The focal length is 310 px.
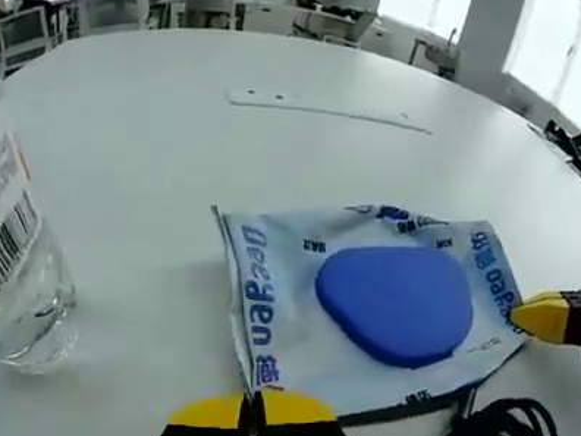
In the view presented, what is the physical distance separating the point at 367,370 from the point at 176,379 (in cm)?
8.6

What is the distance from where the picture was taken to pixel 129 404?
0.098 meters

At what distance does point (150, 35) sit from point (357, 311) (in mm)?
788

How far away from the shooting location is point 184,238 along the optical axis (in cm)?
17.1

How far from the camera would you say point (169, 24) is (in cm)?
236.3

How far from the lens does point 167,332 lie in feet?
0.419

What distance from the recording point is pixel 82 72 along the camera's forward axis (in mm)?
381

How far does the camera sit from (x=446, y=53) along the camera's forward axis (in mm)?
2266

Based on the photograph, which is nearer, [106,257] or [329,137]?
[106,257]

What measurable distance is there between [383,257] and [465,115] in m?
0.599

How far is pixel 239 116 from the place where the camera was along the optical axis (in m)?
0.304

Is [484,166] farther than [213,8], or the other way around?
[213,8]

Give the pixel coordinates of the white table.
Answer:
(214, 126)

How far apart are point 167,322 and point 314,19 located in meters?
3.472

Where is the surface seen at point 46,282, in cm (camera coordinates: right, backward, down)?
(-8.4, -8.0, 2.0)

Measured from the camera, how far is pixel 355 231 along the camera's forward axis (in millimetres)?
193

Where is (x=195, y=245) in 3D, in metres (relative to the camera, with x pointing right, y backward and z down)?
(-0.053, -0.169, 0.015)

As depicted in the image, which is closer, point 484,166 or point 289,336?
point 289,336
